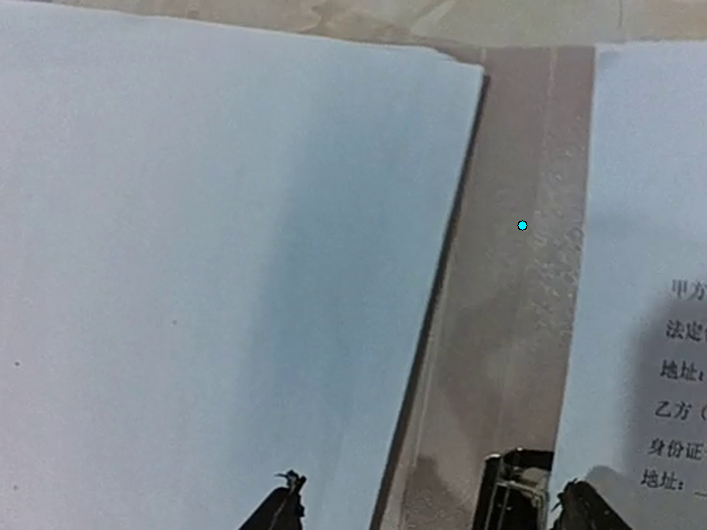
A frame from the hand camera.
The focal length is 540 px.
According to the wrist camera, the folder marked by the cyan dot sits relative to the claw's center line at 3.4 centimetres up.
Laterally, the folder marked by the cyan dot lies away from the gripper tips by 2.4 centimetres right.
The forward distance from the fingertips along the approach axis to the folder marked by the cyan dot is 6.0 centimetres.
